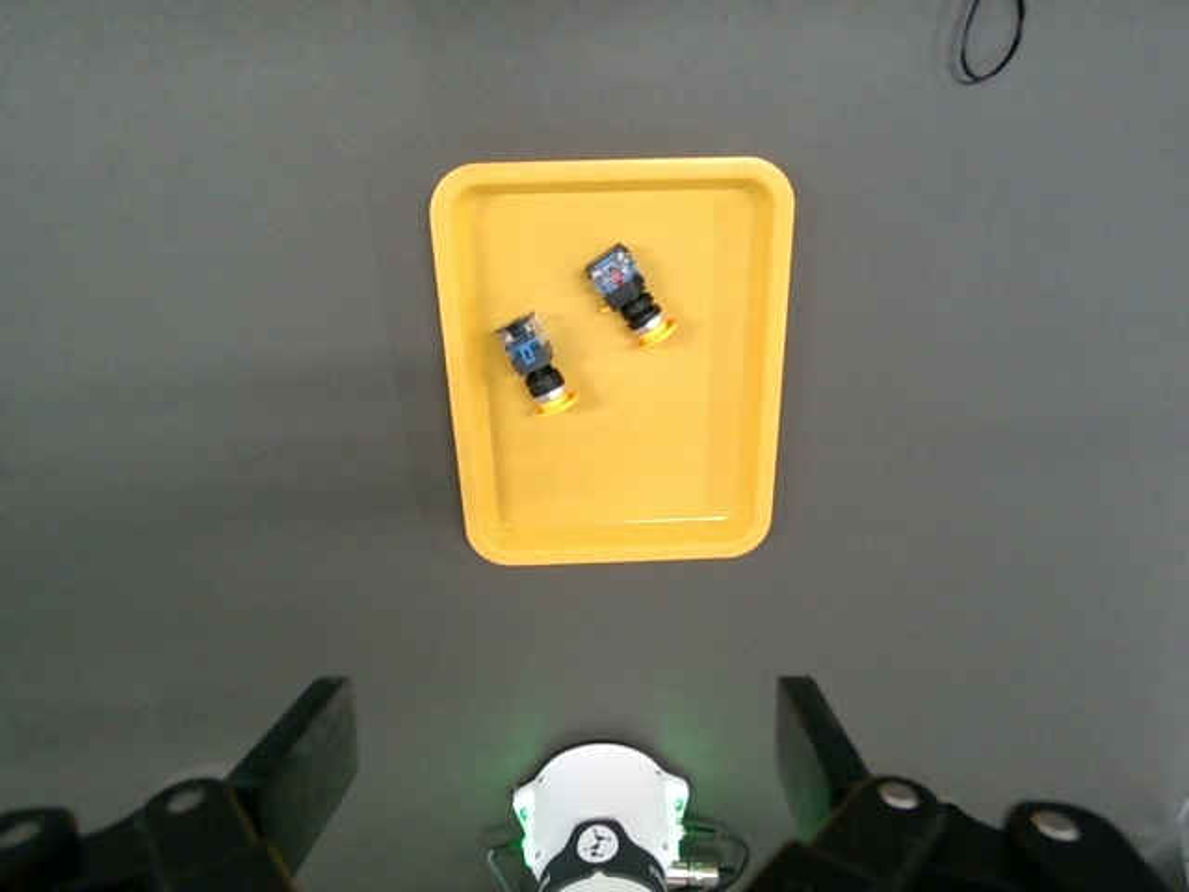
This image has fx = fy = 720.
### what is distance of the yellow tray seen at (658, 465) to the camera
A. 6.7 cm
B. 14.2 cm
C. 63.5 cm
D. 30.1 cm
C

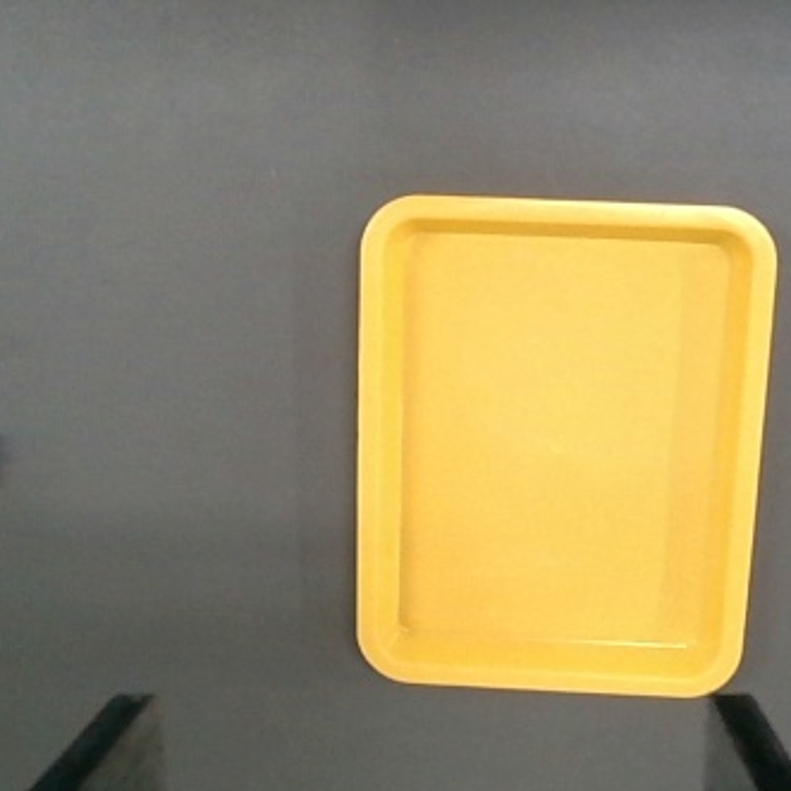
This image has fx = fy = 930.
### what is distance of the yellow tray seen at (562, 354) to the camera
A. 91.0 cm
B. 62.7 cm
B

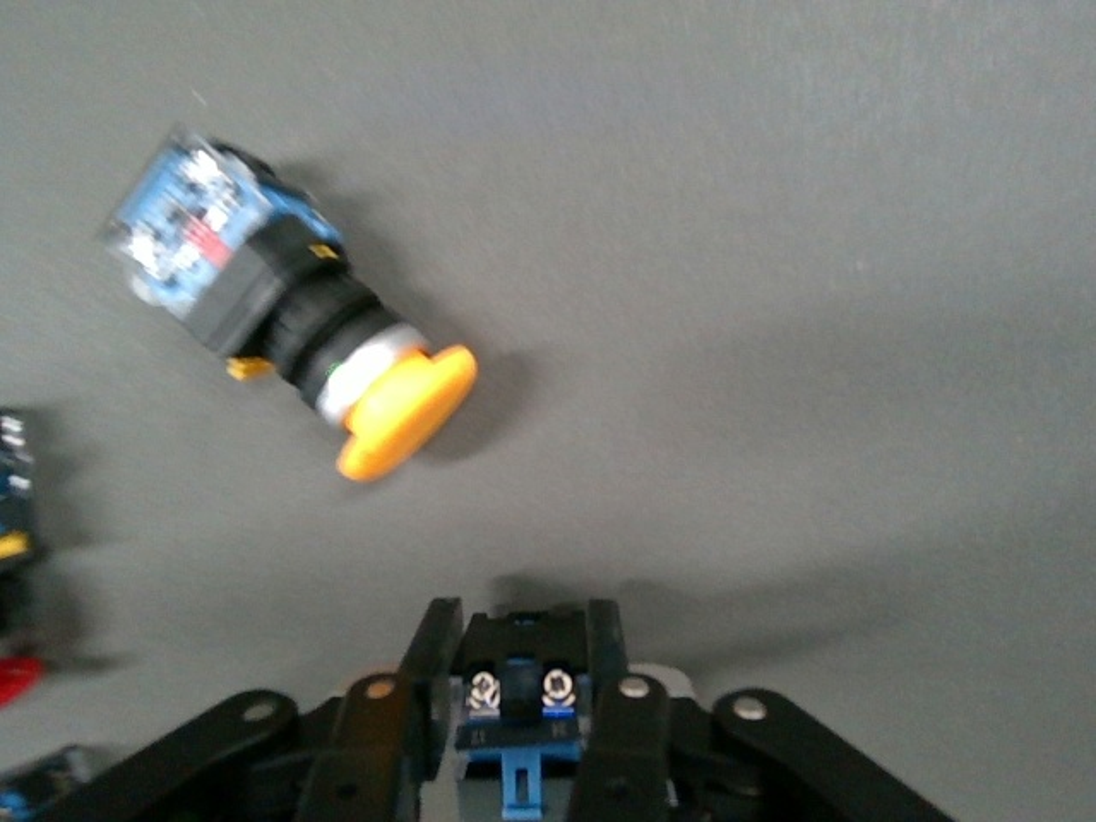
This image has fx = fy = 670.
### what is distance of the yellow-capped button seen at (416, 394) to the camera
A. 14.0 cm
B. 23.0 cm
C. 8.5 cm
A

